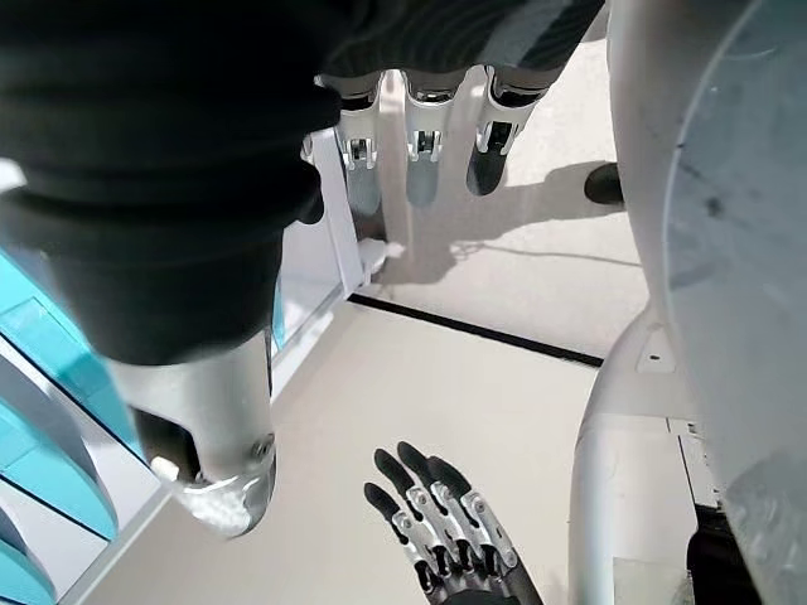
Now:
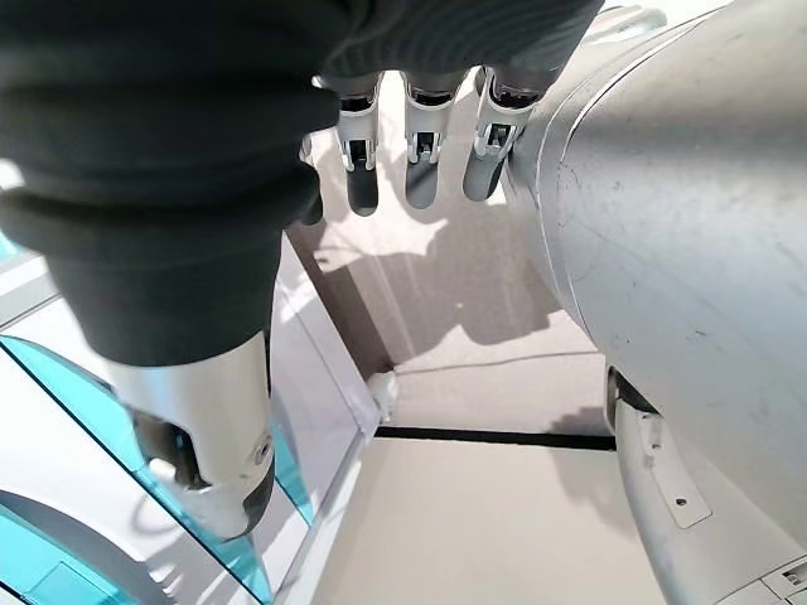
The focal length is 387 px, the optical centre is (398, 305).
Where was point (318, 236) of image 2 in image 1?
hidden
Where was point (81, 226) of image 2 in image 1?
on the gripper
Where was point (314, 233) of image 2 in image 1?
hidden
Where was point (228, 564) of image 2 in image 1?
hidden
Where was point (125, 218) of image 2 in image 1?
on the gripper
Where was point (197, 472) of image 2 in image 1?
on the gripper
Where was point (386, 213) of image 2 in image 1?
hidden
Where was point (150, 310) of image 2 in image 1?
on the gripper
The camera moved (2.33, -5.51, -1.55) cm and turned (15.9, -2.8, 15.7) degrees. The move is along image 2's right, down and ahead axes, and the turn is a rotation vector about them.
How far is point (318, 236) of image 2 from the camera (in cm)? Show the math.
In image 1: hidden, so can't triangulate
Estimated depth ≈ 88.6 cm
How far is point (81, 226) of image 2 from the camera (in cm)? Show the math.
In image 1: it moves with the camera, so can't triangulate
Estimated depth ≈ 4.6 cm
